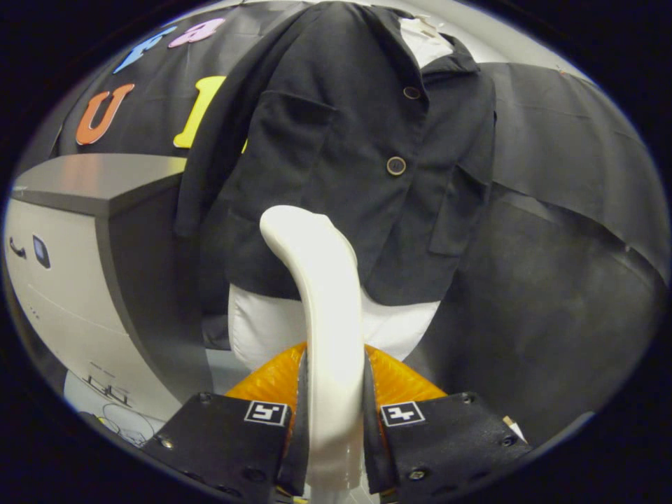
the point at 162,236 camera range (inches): 7.8
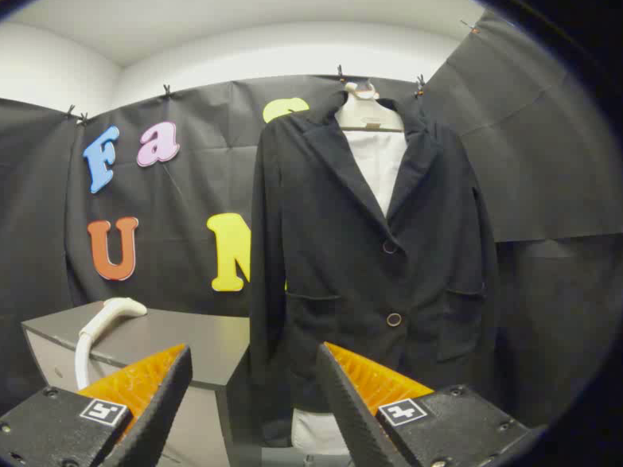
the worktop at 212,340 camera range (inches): 16.0
